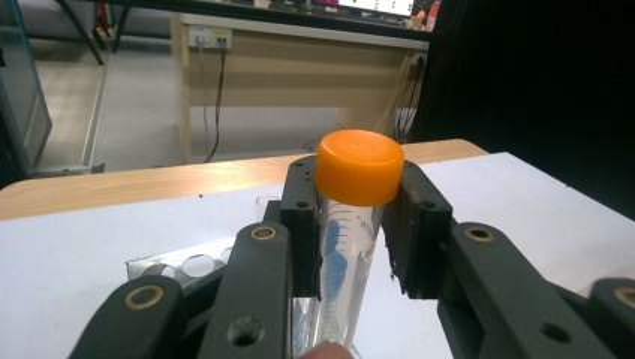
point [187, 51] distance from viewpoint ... 134.8 cm.
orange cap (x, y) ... [358, 169]
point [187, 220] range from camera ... 33.7 cm.
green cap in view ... No.
